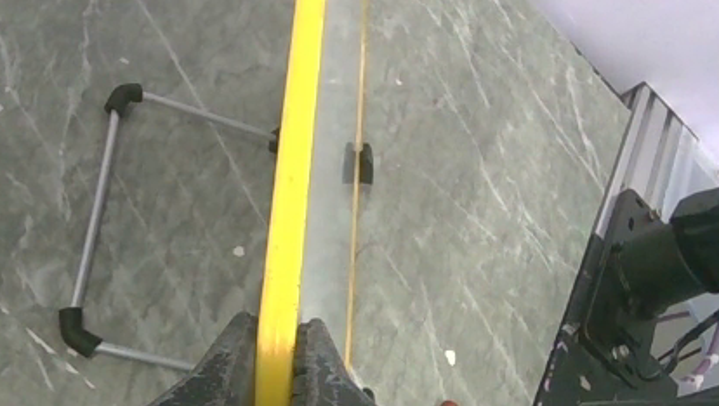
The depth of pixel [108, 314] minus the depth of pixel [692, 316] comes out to -12.0 inches.
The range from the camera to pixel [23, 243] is 13.8 inches.
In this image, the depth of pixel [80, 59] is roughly 16.4 inches.
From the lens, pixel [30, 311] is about 13.3 inches away.
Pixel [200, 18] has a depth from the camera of 19.3 inches.
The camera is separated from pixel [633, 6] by 31.7 inches.
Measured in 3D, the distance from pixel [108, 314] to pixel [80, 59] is 5.9 inches.
